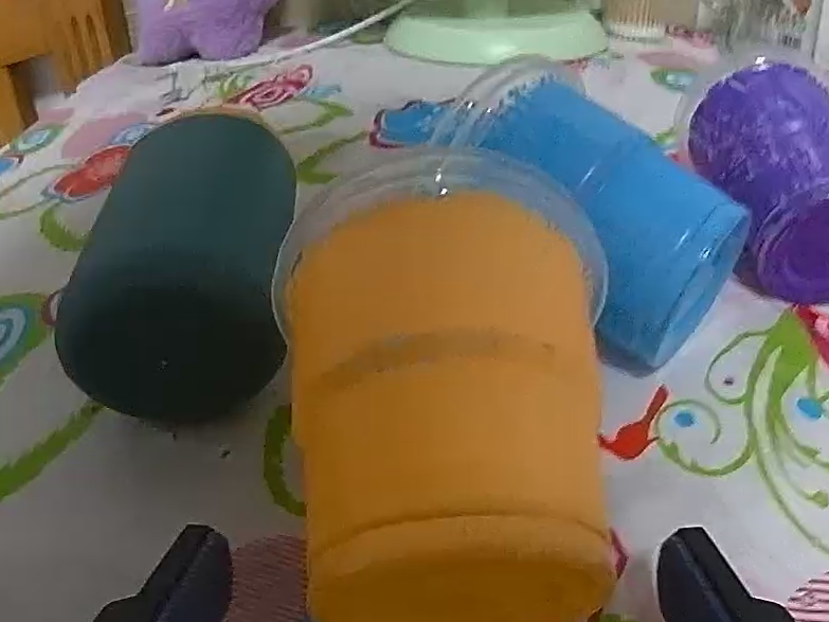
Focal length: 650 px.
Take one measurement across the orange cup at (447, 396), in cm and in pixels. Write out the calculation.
Actual size: about 5.7 cm
Opposite edges: (289, 401), (601, 392)
Size in pixels = sqrt((601 - 289)^2 + (401 - 392)^2) = 312 px
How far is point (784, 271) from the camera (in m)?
0.199
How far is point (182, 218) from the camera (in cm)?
16.1
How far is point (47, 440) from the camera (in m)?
0.173
